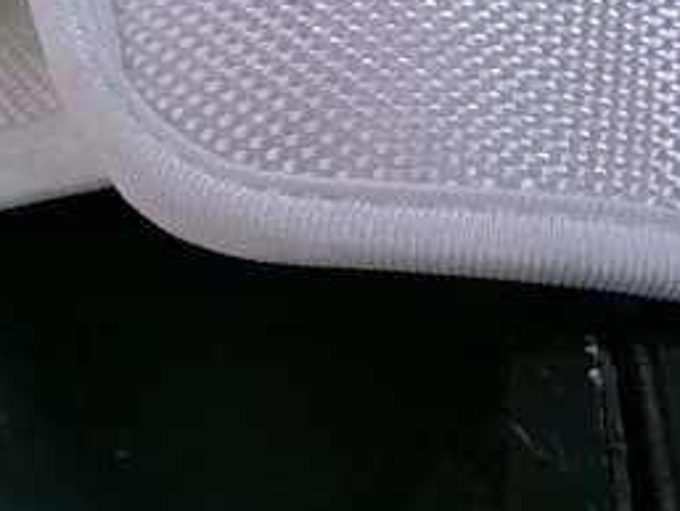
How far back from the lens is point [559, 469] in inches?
About 2.5 inches.
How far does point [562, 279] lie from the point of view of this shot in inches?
About 2.8 inches.
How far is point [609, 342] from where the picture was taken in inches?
About 2.9 inches.
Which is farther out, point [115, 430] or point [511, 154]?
Point [115, 430].
